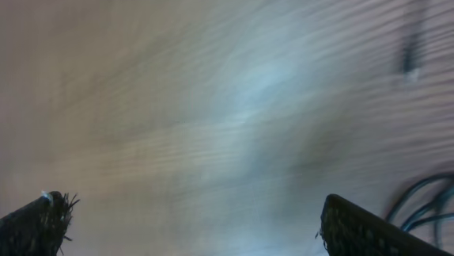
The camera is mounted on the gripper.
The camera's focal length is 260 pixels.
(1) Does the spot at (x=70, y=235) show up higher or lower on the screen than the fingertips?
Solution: The spot at (x=70, y=235) is lower in the photo.
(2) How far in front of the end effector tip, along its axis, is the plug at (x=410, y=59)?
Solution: The remaining forward travel before the fingers are even with the plug at (x=410, y=59) is 18 centimeters.
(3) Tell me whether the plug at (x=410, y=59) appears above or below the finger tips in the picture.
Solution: In the picture, the plug at (x=410, y=59) is above the finger tips.
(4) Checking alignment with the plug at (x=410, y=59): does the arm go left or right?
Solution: For alignment with the plug at (x=410, y=59), the direction of travel is right.
